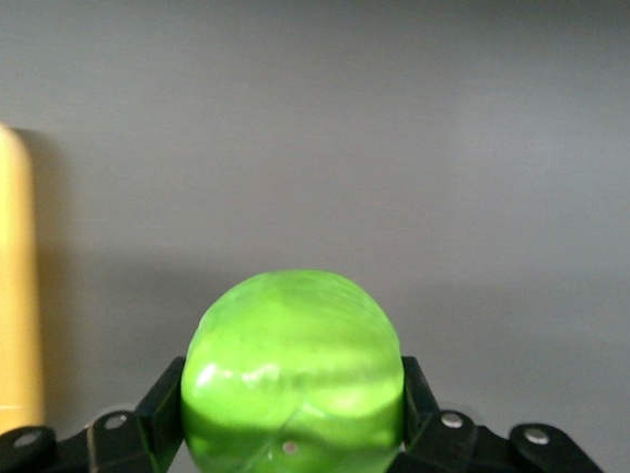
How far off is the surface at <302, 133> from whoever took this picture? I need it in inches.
12.8
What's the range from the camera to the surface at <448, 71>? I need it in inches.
12.5
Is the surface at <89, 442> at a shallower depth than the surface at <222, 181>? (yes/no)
Yes
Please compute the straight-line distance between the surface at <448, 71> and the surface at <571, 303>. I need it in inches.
8.3
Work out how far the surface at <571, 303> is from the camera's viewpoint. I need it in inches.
13.5
